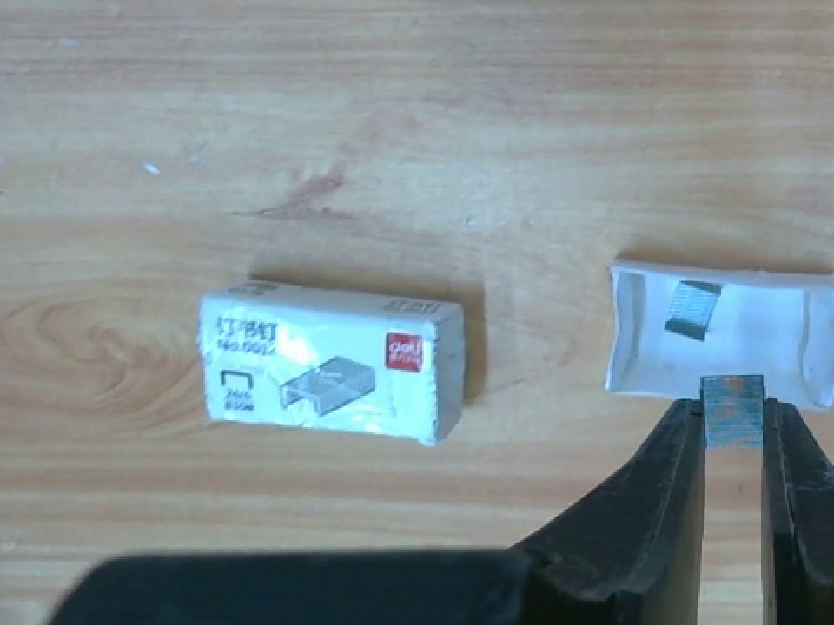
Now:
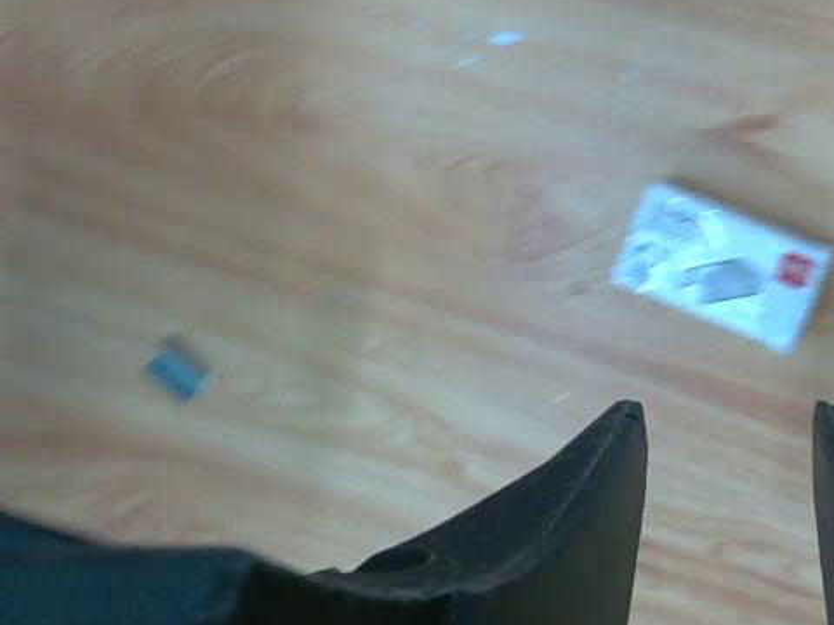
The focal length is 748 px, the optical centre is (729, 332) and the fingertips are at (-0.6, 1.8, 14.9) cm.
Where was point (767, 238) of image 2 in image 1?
[360, 324]
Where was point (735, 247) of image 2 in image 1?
[328, 345]
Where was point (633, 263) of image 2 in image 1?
[226, 391]
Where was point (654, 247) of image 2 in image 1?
[241, 368]
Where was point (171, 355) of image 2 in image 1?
out of view
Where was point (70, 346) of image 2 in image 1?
out of view
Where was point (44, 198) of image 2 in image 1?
out of view
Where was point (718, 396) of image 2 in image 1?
[413, 492]
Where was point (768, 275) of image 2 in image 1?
[379, 364]
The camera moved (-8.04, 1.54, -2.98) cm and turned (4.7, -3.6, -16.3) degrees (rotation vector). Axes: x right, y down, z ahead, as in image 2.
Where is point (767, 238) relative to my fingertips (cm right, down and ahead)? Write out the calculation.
Match in image 1: (360, 324)
Lens distortion: small
With the camera's turn undone = (360, 324) rotated by (-4.7, 3.6, 16.3) degrees = (425, 290)
Parallax in x = 425 − 767 = -342 px
Pixels from centre = 425 − 729 = -304 px
Depth = (focal length × move right − pixels from centre × move ahead) ÷ parallax = (748 × (-8.04) − (-304) × (-2.98)) ÷ (-342) = (-6013.92 − 905.92) ÷ (-342) = -6919.84 ÷ (-342) = 20.2 cm
Right of the camera = (x − centre x) × depth ÷ focal length = (767 − 729) × 20.2 ÷ 748 = 1.0 cm
Down from the camera = (y − centre y) × depth ÷ focal length = (238 − 332) × 20.2 ÷ 748 = -2.5 cm
Offset = (right, down, depth) − fingertips = (1.0, -2.5, 20.2) − (-0.6, 1.8, 14.9) = (1.6, -4.3, 5.3) cm
Is that point where the fingertips would close? no
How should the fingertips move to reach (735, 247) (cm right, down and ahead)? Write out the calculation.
Match in image 1: (328, 345)
Lens distortion: small
With the camera's turn undone = (328, 345) rotated by (-4.7, 3.6, 16.3) degrees = (390, 301)
Parallax in x = 390 − 735 = -345 px
Pixels from centre = 390 − 729 = -339 px
Depth = (focal length × move right − pixels from centre × move ahead) ÷ parallax = (748 × (-8.04) − (-339) × (-2.98)) ÷ (-345) = (-6013.92 − 1010.22) ÷ (-345) = -7024.14 ÷ (-345) = 20.4 cm
Right of the camera = (x − centre x) × depth ÷ focal length = (735 − 729) × 20.4 ÷ 748 = 0.2 cm
Down from the camera = (y − centre y) × depth ÷ focal length = (247 − 332) × 20.4 ÷ 748 = -2.3 cm
Offset = (right, down, depth) − fingertips = (0.2, -2.3, 20.4) − (-0.6, 1.8, 14.9) = (0.8, -4.1, 5.5) cm
Is that point where the fingertips would close? no
